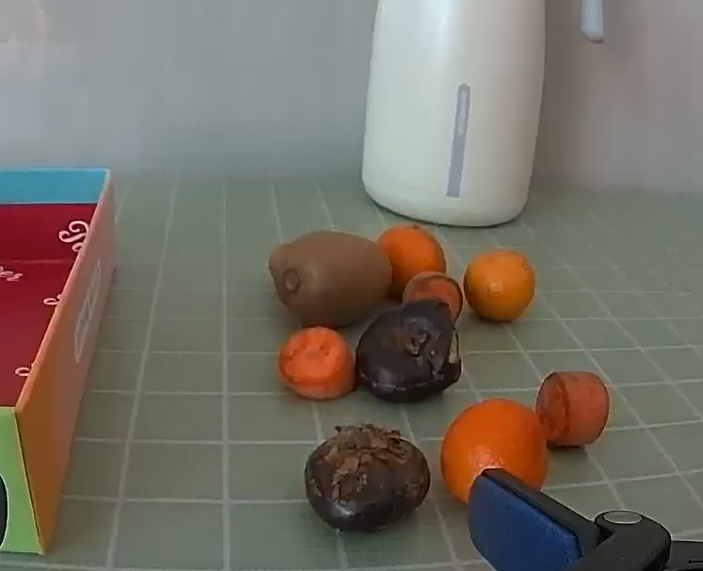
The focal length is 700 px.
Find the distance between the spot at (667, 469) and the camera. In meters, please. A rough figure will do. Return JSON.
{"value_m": 0.27}
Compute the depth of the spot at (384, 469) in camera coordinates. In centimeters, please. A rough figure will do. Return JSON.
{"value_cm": 23}
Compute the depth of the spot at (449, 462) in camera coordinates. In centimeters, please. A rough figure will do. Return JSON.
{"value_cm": 24}
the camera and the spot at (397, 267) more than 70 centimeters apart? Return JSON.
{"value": false}
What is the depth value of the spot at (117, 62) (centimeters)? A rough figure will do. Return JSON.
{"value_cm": 55}
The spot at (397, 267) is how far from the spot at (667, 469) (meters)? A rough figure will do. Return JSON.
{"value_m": 0.18}
